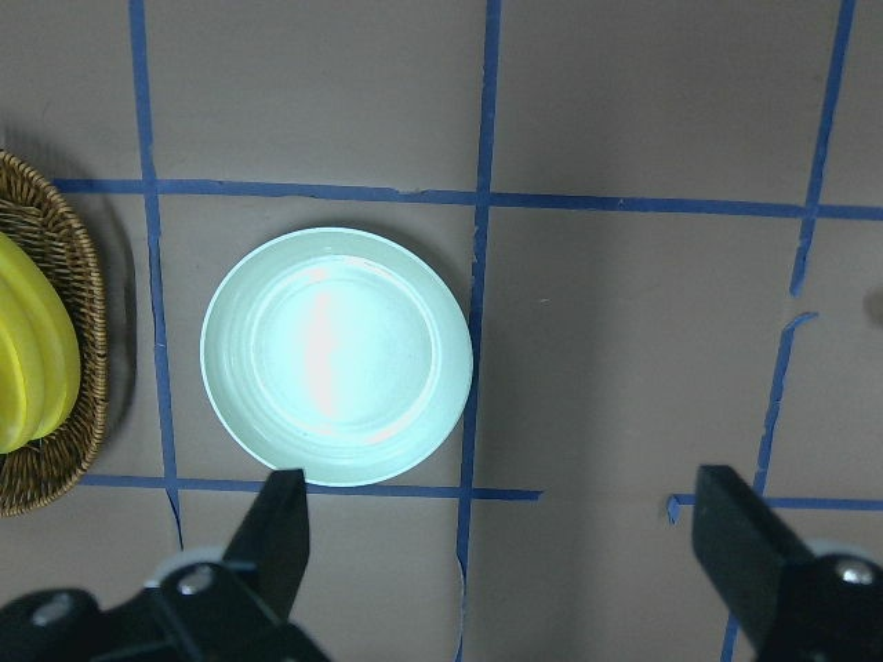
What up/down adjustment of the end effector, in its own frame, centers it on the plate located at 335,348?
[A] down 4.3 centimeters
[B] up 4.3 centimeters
[A] down 4.3 centimeters
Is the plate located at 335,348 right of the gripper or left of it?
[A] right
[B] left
[B] left
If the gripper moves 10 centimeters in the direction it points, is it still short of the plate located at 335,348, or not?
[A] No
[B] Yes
[B] Yes
